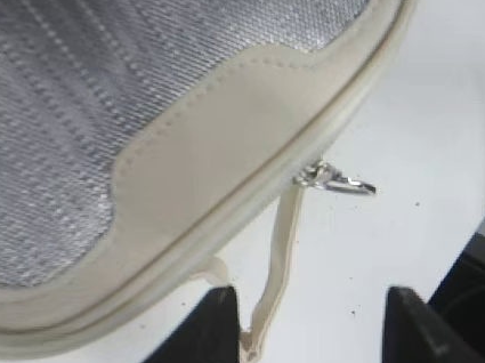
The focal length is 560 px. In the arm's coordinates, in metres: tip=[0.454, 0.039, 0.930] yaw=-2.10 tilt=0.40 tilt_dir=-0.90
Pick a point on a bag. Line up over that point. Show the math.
Bag: pixel (151, 78)
Where the gripper would land: (254, 247)
Error right in the picture ~ -0.037 m
Error up in the picture ~ 0.059 m
Picture right, in the arm's axes = (cos(yaw), sin(yaw)) = (cos(-2.10), sin(-2.10)) = (-0.505, -0.863)
Picture up, in the arm's axes = (-sin(yaw), cos(yaw)) = (0.863, -0.505)
Move = error right * picture right + error up * picture up = -0.037 * (-0.505, -0.863) + 0.059 * (0.863, -0.505) = (0.070, 0.002) m
New position = tip + move = (0.454, 0.039) + (0.070, 0.002) = (0.524, 0.041) m
Length of the move = sqrt(0.070**2 + 0.002**2) = 0.070 m
Lined up to begin with (within 0.02 m)? 0.070 >= 0.02, so no
